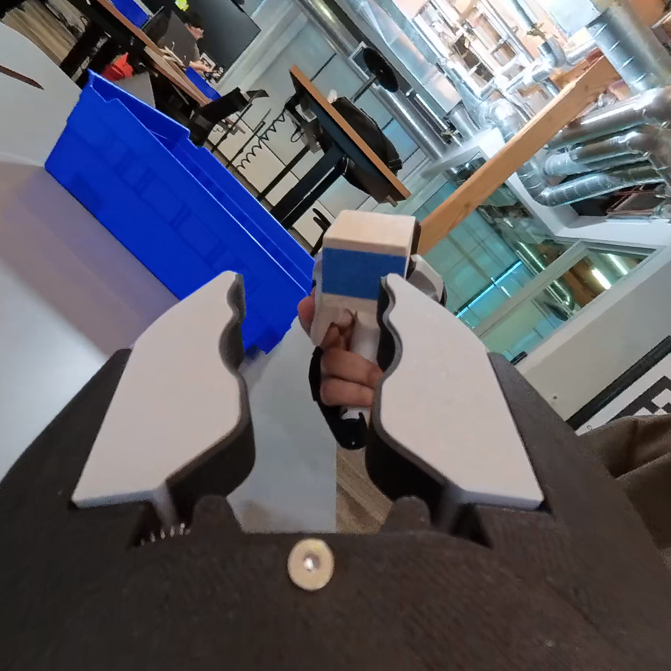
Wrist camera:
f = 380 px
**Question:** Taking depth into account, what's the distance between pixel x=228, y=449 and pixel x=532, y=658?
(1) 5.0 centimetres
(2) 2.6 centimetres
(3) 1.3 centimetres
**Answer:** 1

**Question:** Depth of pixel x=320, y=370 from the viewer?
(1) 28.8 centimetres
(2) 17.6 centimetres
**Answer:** 1

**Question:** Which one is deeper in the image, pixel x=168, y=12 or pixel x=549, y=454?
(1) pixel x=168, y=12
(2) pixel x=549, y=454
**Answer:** 1

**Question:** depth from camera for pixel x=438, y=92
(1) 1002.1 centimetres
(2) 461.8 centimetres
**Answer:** 2

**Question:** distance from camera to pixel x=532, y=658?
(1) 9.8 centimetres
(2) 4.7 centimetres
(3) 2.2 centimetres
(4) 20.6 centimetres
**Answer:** 2

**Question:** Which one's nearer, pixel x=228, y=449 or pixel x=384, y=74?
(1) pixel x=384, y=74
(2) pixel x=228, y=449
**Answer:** 2

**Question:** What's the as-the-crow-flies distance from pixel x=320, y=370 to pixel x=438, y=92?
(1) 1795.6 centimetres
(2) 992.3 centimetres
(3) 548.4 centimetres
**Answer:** 3

